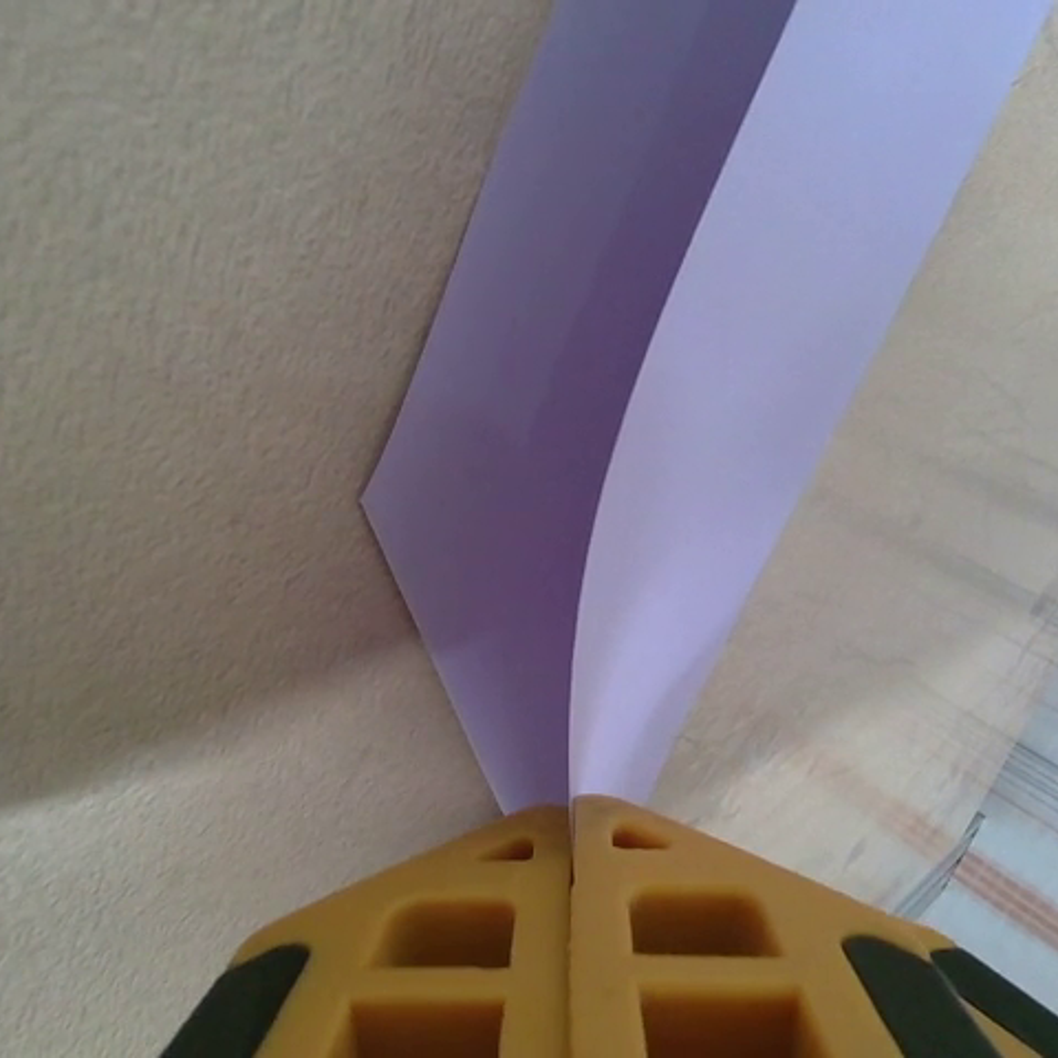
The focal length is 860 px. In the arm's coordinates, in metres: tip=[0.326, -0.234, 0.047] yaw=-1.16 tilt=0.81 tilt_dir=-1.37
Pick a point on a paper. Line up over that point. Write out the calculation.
Paper: pixel (816, 170)
Spot straight below the gripper: (397, 693)
Error right in the picture ≈ 0.067 m
Error up in the picture ≈ 0.055 m
Picture right, in the arm's axes = (cos(yaw), sin(yaw)) = (cos(-1.16), sin(-1.16)) = (0.399, -0.917)
Picture up, in the arm's axes = (-sin(yaw), cos(yaw)) = (0.917, 0.399)
Move = error right × picture right + error up × picture up = 0.067 × (0.399, -0.917) + 0.055 × (0.917, 0.399) = (0.077, -0.039) m
Target = tip + move = (0.326, -0.234) + (0.077, -0.039) = (0.403, -0.273) m
Distance to move = √(0.077² + (-0.039)²) = 0.086 m
Lined up already (within 0.02 m)? 0.086 ≥ 0.02, so no
